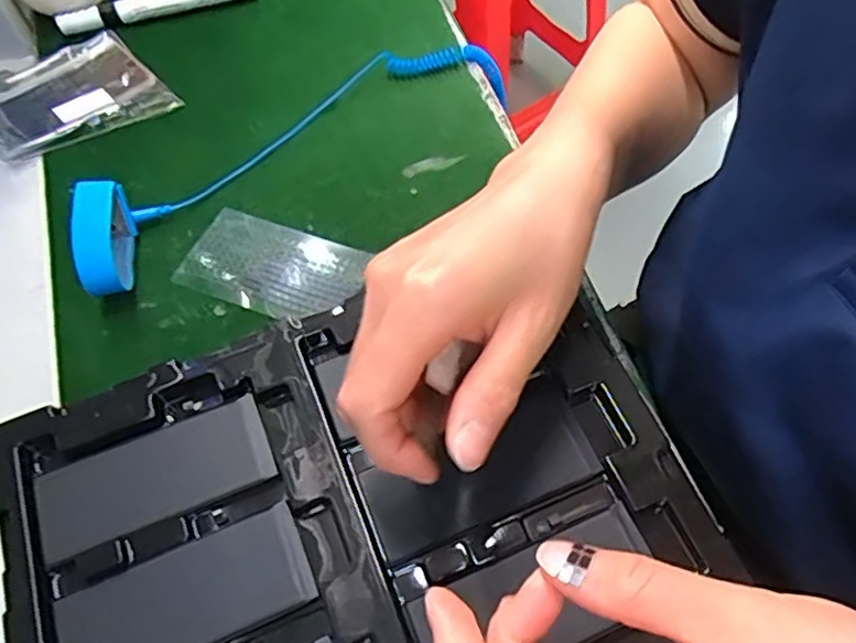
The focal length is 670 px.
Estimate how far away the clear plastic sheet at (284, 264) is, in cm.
39.8
